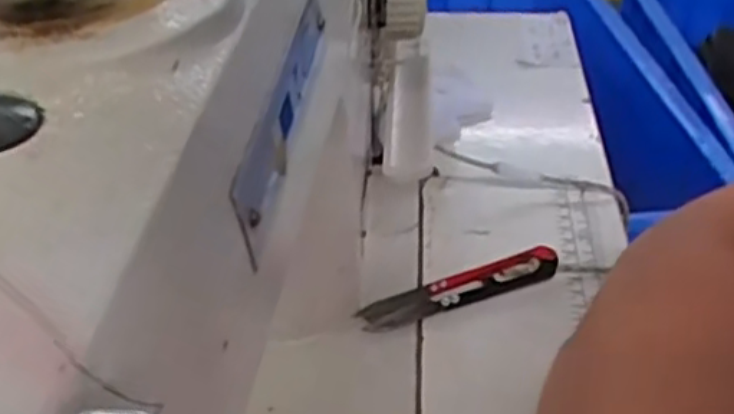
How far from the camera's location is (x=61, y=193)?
13.9cm

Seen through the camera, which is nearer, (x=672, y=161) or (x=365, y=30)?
(x=365, y=30)

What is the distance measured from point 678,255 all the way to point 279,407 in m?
0.185

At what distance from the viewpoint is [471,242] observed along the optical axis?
1.567ft

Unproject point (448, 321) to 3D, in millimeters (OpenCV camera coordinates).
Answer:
(40, 56, 416)

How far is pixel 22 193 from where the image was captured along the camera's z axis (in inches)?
5.45

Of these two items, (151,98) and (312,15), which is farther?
(312,15)

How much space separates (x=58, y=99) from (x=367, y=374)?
26.3 cm

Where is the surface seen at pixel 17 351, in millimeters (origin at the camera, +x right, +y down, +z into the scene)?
(-48, 20, 115)

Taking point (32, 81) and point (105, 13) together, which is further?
point (105, 13)

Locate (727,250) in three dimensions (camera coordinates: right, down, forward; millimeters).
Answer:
(146, 18, 346)

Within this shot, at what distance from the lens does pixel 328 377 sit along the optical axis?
39.2 cm

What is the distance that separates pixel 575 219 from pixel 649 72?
1.221 ft

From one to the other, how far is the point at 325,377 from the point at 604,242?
179 millimetres

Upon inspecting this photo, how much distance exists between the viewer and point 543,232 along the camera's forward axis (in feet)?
1.546

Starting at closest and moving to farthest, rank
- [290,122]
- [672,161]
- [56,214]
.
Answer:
[56,214]
[290,122]
[672,161]

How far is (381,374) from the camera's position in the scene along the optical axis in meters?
0.395

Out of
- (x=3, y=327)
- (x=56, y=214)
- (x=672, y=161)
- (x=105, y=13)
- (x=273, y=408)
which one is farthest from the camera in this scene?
(x=672, y=161)

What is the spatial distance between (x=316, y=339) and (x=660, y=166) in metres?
0.605

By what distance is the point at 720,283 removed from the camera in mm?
338

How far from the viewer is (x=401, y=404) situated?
1.263 feet

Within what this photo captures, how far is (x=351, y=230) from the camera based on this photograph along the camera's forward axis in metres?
0.417

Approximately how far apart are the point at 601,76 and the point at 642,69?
3.8cm
